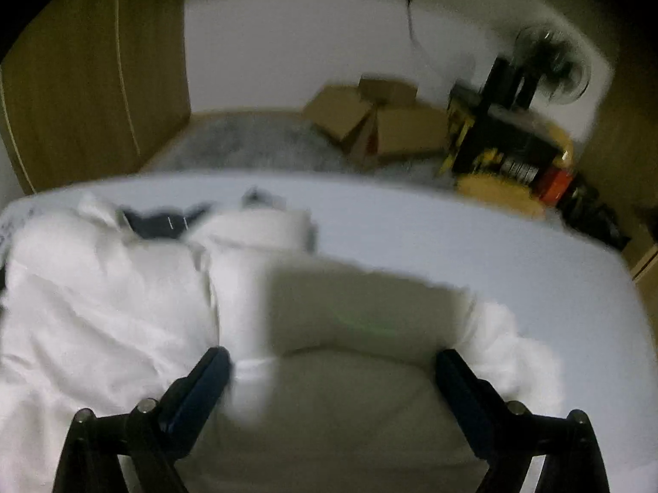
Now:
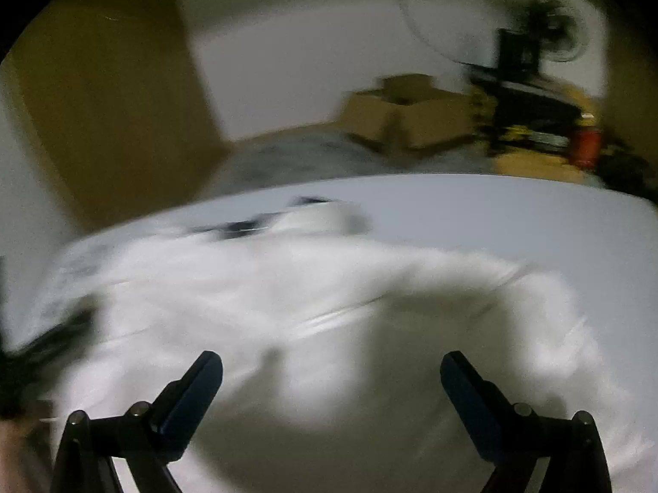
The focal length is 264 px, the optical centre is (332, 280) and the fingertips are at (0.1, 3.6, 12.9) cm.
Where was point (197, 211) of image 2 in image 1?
[139, 187]
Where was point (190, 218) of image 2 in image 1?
[128, 198]
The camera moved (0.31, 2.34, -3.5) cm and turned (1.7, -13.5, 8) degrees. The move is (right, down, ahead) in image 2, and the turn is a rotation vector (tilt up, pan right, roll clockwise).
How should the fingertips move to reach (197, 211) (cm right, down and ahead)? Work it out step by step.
Match in image 1: (139, 187)
Lens distortion: too large to triangulate
Depth by eye ≈ 28.2 cm
Right of the camera ≈ -16.4 cm
Down from the camera ≈ -8.5 cm
Offset = (right, down, depth) - fingertips = (-16.4, -8.5, 28.2) - (0.1, 3.6, 12.9) = (-16.5, -12.1, 15.3) cm
Between the fingers? no
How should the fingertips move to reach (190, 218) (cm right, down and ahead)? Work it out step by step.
Match in image 1: (128, 198)
Lens distortion: too large to triangulate
Depth by eye ≈ 27.1 cm
Right of the camera ≈ -16.6 cm
Down from the camera ≈ -7.3 cm
Offset = (right, down, depth) - fingertips = (-16.6, -7.3, 27.1) - (0.1, 3.6, 12.9) = (-16.7, -10.9, 14.2) cm
Between the fingers? no
